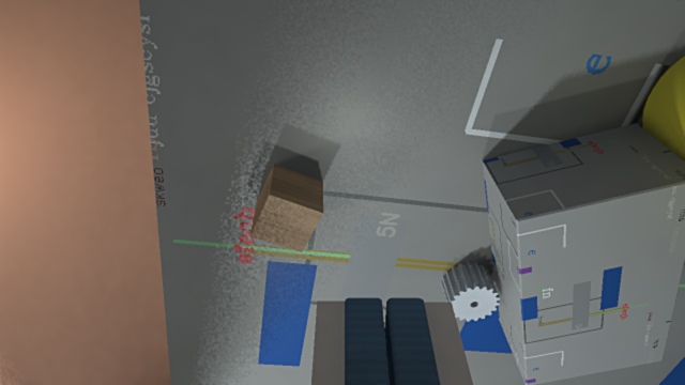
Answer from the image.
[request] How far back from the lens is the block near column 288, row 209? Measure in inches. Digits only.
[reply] 9.2
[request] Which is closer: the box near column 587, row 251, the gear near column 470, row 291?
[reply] box
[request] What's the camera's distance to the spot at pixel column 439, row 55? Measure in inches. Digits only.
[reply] 8.8
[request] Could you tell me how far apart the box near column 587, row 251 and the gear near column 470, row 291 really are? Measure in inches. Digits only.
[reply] 3.1
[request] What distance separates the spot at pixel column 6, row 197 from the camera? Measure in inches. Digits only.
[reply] 10.2
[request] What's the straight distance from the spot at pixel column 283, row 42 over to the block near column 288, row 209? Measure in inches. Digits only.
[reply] 3.2
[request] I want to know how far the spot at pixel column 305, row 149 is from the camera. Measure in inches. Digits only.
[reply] 9.8
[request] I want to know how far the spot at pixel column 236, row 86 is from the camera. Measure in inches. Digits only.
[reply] 8.9
